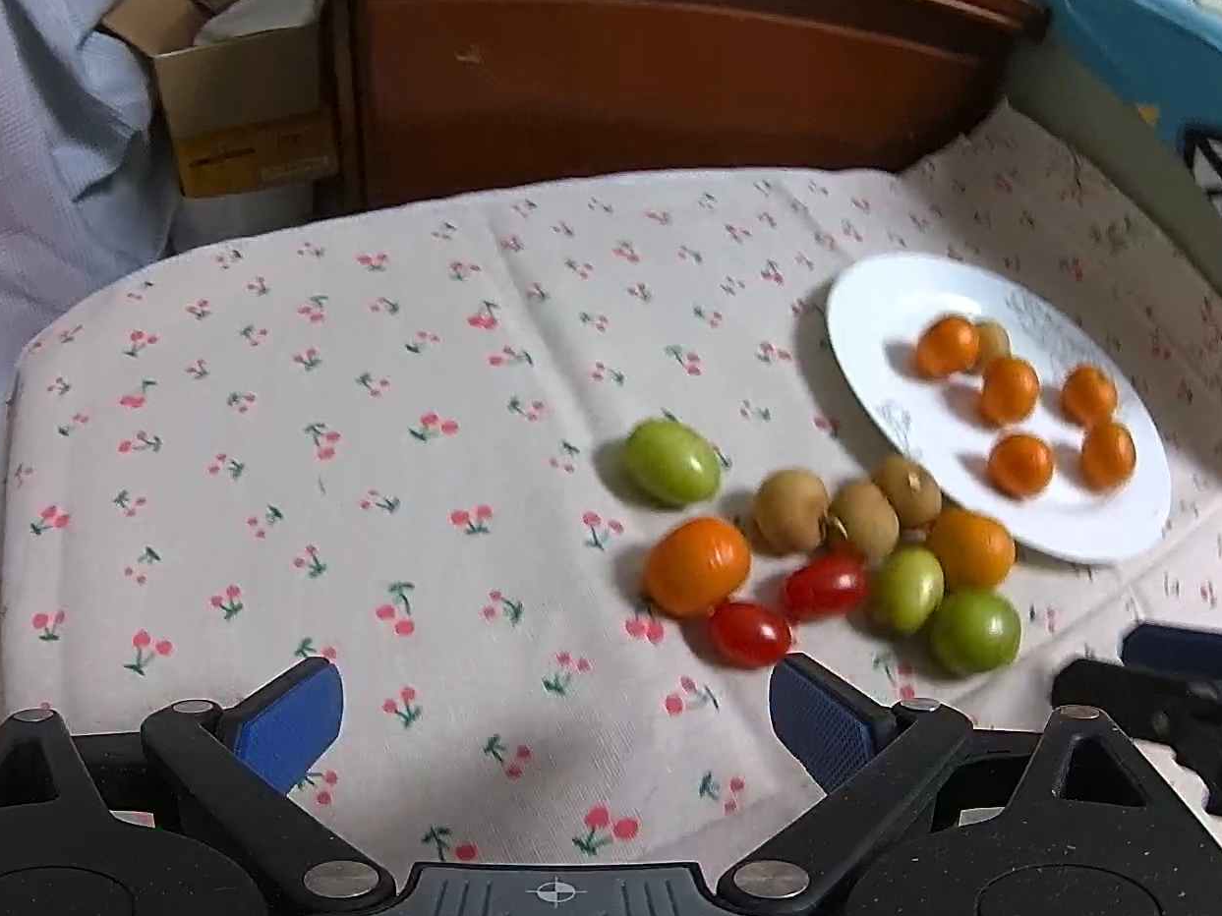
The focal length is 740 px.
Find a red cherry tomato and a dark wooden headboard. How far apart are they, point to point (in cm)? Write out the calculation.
Red cherry tomato: at (750, 636), depth: about 21.5 cm
Dark wooden headboard: at (509, 37), depth: about 35.7 cm
Difference in the image plane: about 31.0 cm
Depth difference = 35.7 - 21.5 = 14.2 cm
Straight-line distance = sqrt(difference in the image plane^2 + depth difference^2) = sqrt(31.0^2 + 14.2^2) = 34.1 cm
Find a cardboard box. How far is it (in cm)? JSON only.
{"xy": [248, 117], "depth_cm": 46.6}
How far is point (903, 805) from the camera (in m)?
0.069
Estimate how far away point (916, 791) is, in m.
0.071
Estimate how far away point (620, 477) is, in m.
0.265
